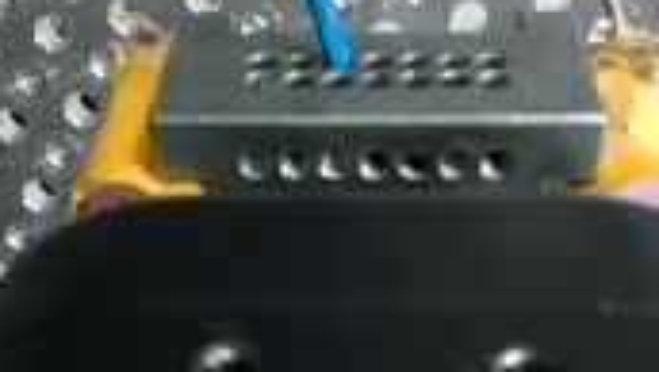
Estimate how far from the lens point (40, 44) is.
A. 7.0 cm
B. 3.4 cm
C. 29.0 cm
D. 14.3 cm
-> C
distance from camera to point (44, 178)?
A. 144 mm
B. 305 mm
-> B
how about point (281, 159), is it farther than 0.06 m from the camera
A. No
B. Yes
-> B
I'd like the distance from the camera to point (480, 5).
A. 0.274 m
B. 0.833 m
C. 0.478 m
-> A
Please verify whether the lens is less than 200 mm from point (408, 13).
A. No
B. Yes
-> A
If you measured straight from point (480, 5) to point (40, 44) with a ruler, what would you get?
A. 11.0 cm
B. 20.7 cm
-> A
